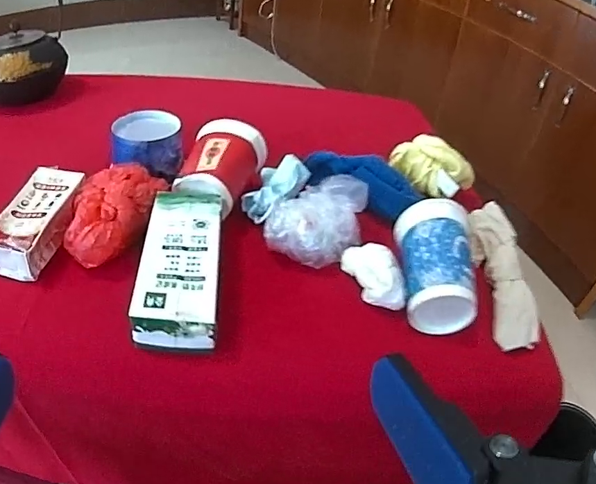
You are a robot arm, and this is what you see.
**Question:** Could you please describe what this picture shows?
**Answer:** A table covered with a red cloth holds assorted cartons, cylindrical containers, crumpled plastic and bundled cloths, with wooden cabinets behind it and parts of a gripper in the foreground.

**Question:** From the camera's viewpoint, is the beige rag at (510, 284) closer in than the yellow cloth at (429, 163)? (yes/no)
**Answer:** Yes

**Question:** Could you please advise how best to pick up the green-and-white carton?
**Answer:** Grip it gently across its narrower sides so that the carton isn't crushed.

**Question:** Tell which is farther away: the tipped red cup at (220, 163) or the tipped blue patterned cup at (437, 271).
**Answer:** The tipped red cup

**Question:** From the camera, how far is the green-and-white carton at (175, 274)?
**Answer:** 10.7 inches

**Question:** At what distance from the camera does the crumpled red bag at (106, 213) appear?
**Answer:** 11.8 inches

